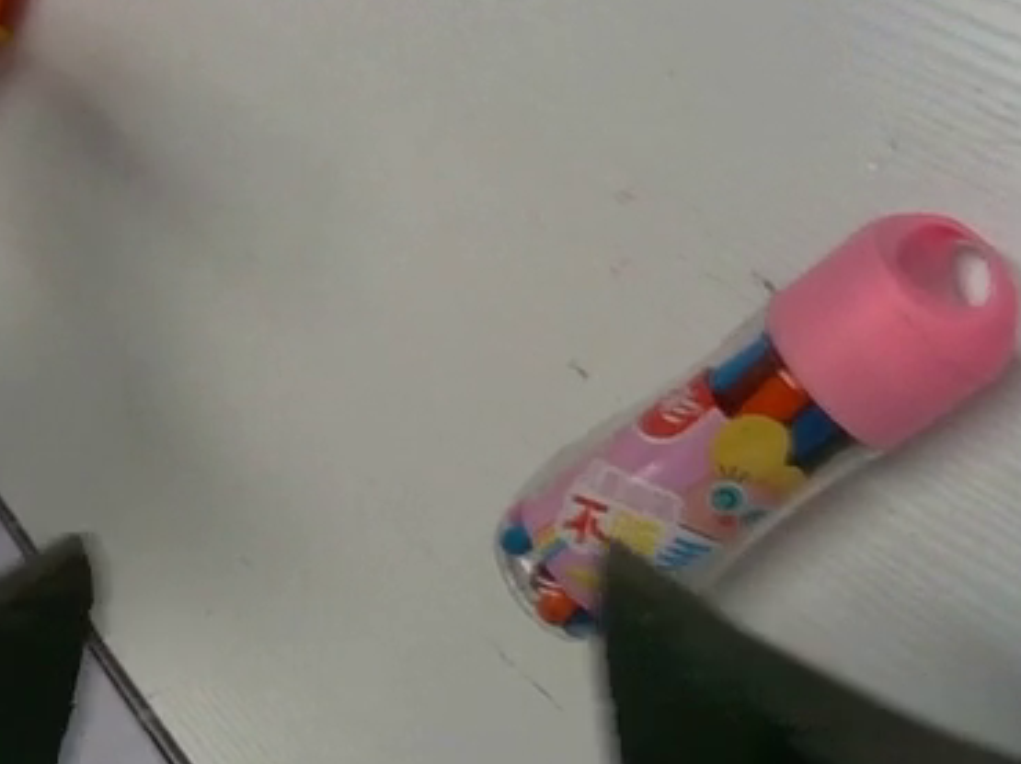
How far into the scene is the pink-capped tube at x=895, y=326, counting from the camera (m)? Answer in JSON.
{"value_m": 0.217}
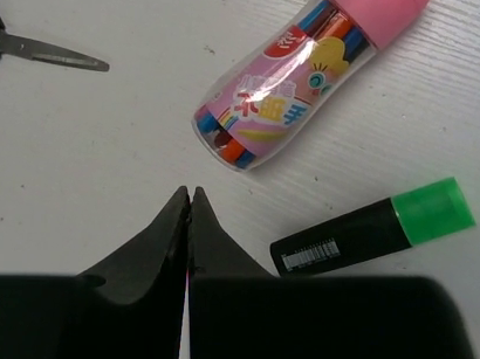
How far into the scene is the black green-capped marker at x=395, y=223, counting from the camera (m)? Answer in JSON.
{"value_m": 0.232}
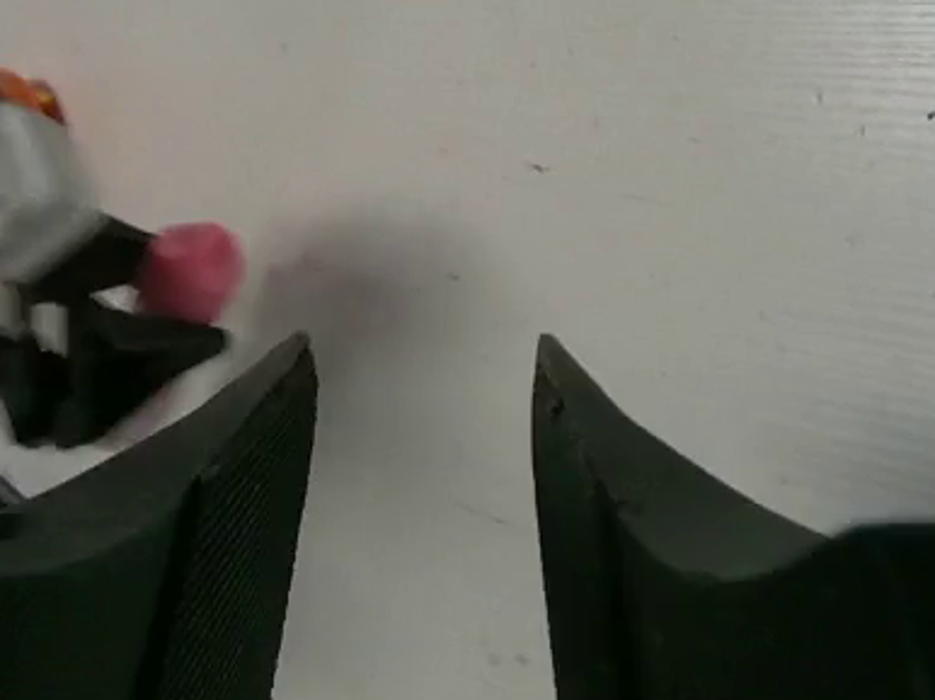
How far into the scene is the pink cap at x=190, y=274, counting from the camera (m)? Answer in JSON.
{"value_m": 0.410}
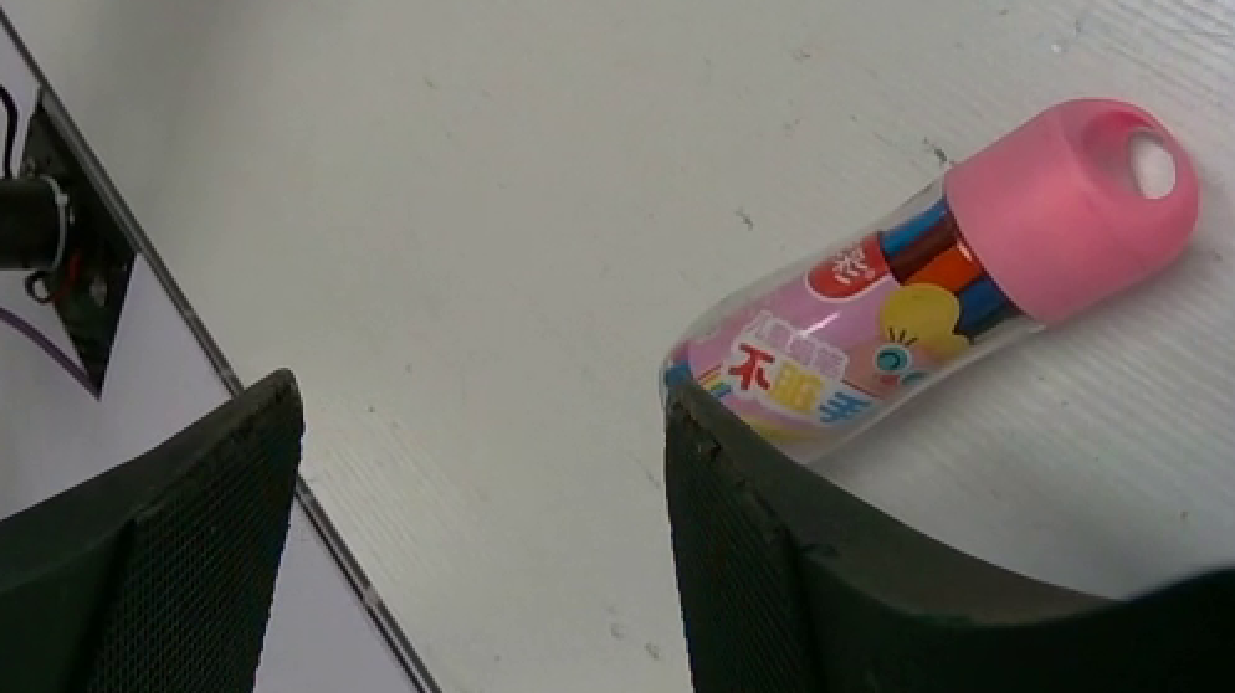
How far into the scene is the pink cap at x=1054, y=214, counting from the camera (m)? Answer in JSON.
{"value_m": 0.203}
